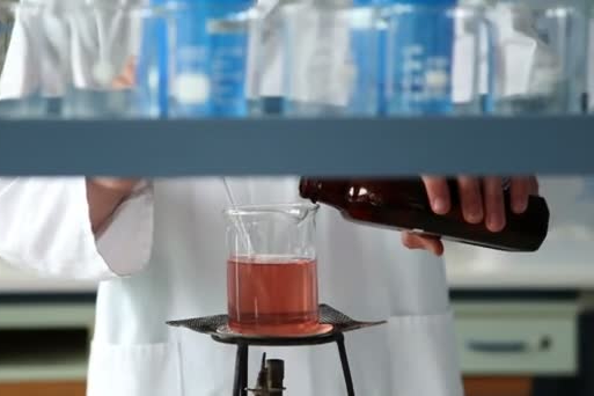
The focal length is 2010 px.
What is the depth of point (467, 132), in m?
1.350
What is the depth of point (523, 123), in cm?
135.1
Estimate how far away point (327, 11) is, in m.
1.425
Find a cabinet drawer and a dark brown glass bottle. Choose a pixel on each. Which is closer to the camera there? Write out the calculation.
Cabinet drawer: pixel (518, 341), depth ≈ 344.8 cm
Dark brown glass bottle: pixel (420, 212), depth ≈ 182.8 cm
Compare the depths: 182.8 < 344.8
Answer: dark brown glass bottle
